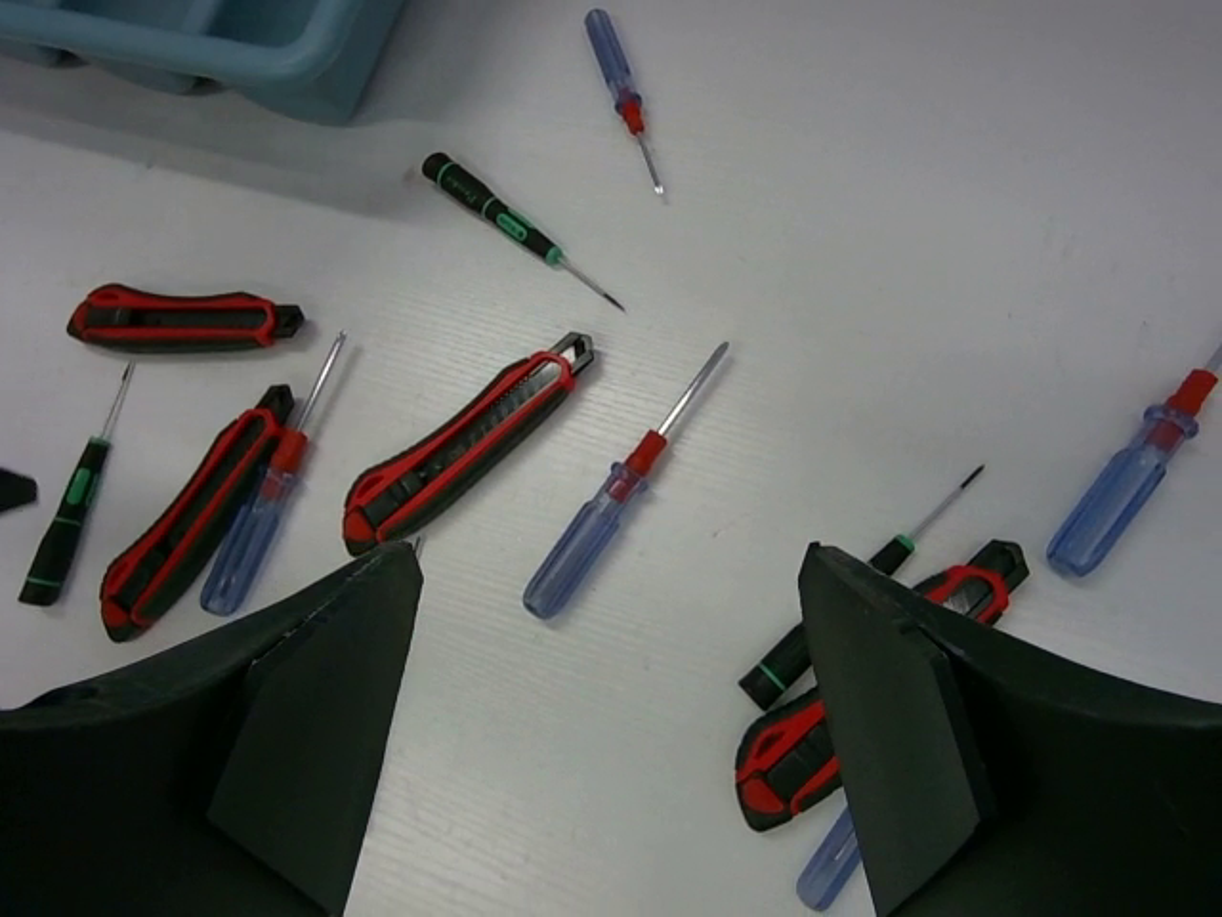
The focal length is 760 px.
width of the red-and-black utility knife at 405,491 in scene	32 mm
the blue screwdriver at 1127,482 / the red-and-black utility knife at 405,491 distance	319 mm
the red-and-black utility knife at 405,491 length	154 mm
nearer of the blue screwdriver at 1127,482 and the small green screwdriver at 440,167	the blue screwdriver
